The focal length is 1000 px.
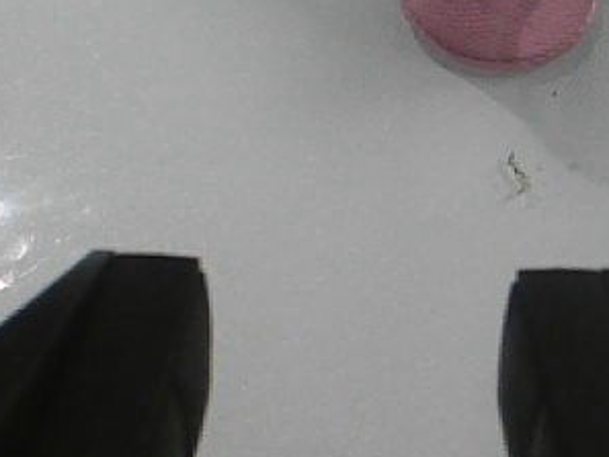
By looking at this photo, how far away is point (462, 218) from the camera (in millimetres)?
370

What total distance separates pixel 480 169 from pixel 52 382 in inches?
11.74

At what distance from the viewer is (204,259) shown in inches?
14.52

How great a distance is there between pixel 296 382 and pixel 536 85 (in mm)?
149

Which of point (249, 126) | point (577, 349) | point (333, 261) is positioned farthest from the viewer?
point (249, 126)

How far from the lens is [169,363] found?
0.326 ft

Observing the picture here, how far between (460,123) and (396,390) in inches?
4.17

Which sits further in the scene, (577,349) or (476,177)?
(476,177)

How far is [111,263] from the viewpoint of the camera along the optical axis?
11.5 centimetres

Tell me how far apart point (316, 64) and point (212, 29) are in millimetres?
47

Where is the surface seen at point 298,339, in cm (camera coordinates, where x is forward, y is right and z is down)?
(35.5, -0.2, 3.8)

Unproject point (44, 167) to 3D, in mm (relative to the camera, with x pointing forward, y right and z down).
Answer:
(388, -98, -24)

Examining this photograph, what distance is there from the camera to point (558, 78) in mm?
391

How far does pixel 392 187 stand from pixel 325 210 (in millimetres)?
27

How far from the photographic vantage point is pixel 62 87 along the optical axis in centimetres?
40.2

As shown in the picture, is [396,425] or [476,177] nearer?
[396,425]

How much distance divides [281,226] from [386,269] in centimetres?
4.2

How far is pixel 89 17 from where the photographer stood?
41.6 centimetres

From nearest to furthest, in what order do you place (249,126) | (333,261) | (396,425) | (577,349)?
(577,349), (396,425), (333,261), (249,126)

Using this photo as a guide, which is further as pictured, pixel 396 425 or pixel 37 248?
pixel 37 248

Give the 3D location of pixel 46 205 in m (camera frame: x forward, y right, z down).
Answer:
(0.381, -0.095, -0.009)

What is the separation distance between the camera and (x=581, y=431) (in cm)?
8.8

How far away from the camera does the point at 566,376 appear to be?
9.5 cm
